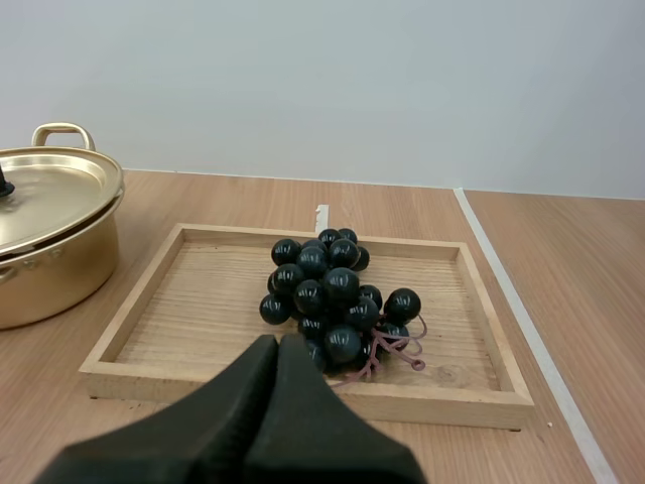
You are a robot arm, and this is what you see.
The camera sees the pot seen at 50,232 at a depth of 24.3 centimetres.
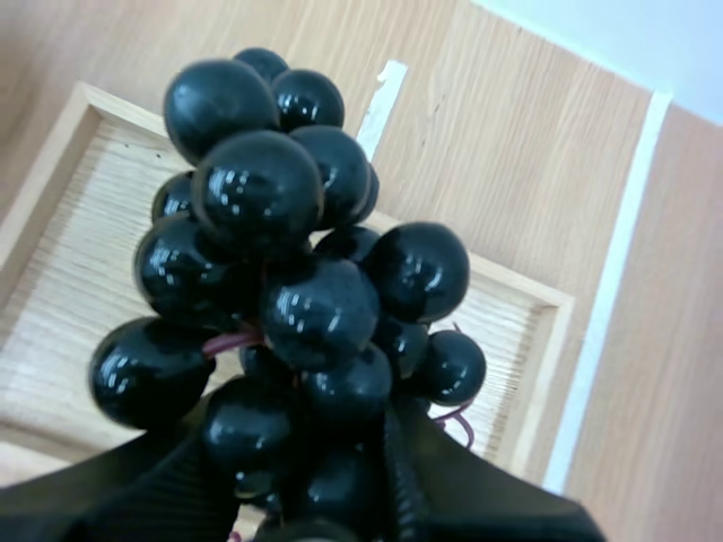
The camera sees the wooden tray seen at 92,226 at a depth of 20.4 centimetres.
